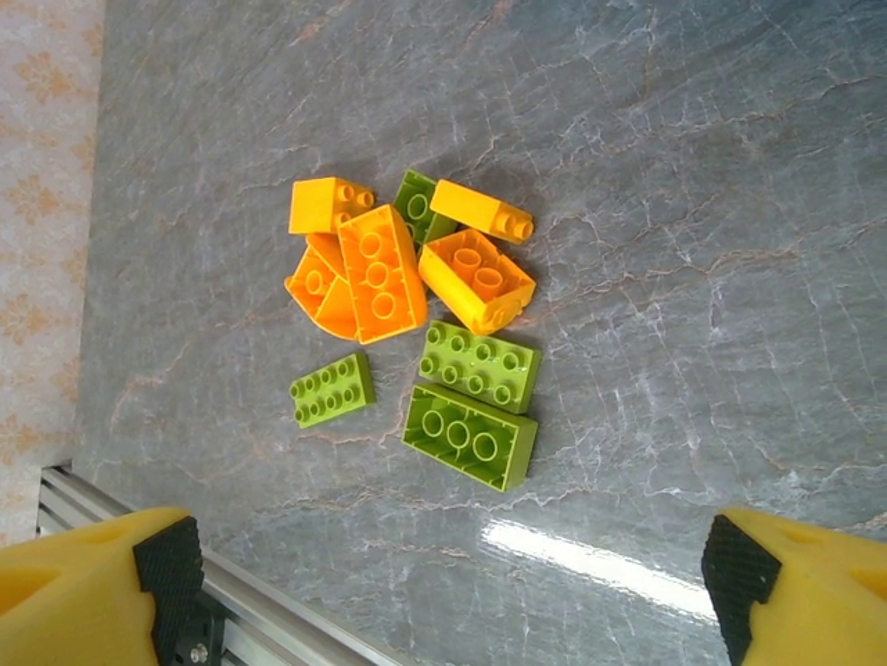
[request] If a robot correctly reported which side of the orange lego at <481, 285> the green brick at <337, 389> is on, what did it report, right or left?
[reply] left
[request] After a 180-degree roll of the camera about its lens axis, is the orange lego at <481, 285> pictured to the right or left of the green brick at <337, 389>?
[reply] left
